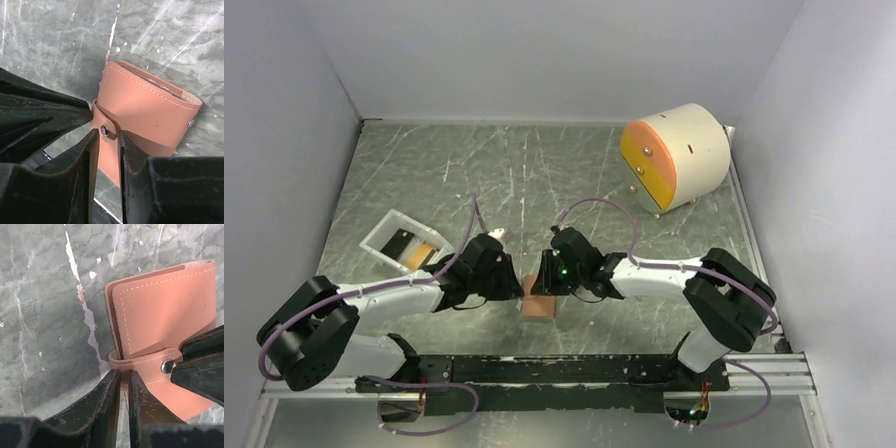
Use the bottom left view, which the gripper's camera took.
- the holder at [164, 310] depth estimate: 14.8cm
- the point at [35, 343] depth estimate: 14.2cm
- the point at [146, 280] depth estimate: 14.0cm
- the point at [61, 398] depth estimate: 15.8cm
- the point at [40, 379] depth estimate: 14.9cm
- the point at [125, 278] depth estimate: 15.5cm
